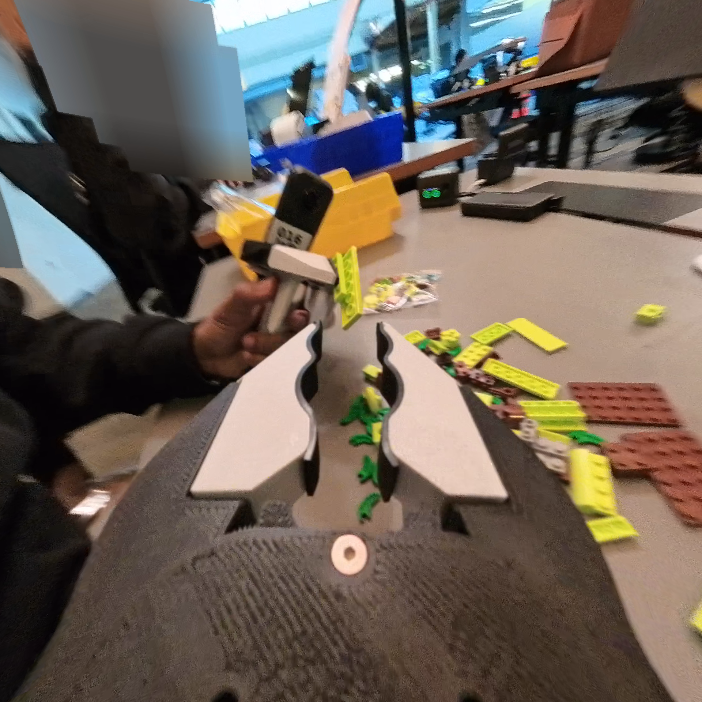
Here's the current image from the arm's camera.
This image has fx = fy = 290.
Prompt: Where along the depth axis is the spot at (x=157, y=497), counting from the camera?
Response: 6.2 centimetres.

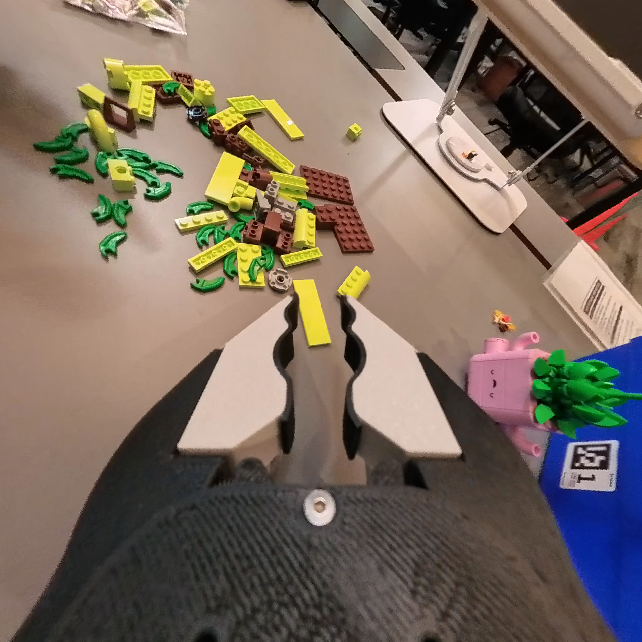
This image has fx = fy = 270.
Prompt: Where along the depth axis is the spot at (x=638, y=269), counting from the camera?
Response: 267.3 centimetres.

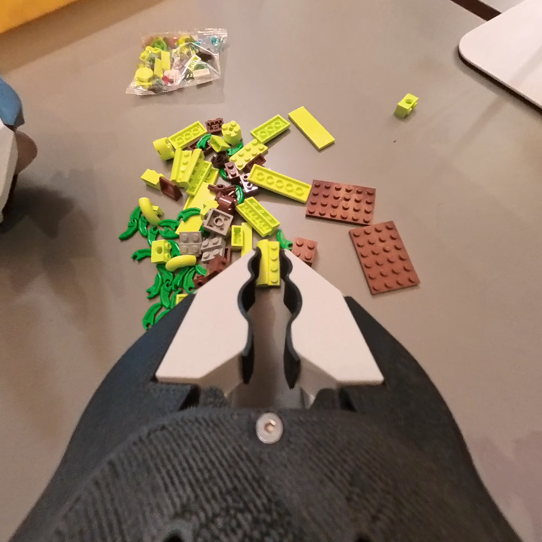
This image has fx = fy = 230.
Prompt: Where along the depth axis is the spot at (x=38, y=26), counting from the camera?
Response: 27.7 centimetres.

